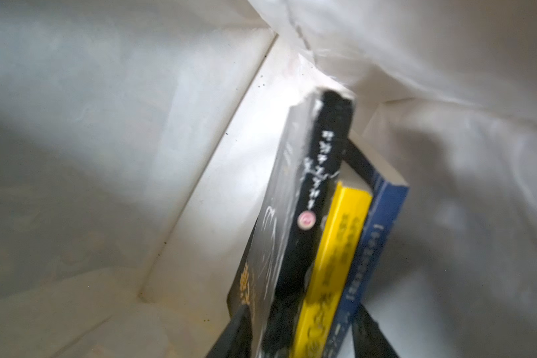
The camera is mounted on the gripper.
For the jaws to reach the yellow book at (353,193), they need to travel 1.9 centimeters right, 5.5 centimeters up and 0.1 centimeters forward.
Getting the fingertips onto the black book at (281,251) requires moving 0.5 centimeters left, 3.4 centimeters up and 0.1 centimeters back.
